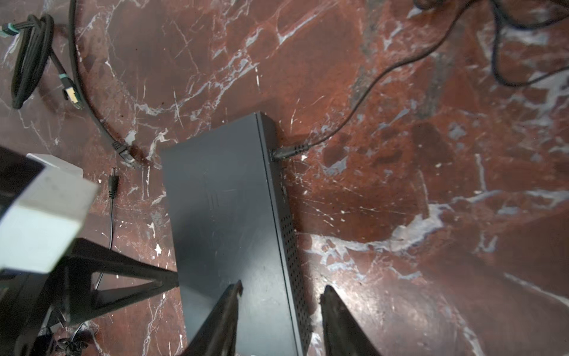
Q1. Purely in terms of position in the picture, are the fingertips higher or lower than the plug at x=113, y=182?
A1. lower

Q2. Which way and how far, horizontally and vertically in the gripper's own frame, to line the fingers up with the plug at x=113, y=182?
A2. 19.2 cm to the left / 2.2 cm down

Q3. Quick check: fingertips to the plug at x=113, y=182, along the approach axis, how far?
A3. about 15.3 cm

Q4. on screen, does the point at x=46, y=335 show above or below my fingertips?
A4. below

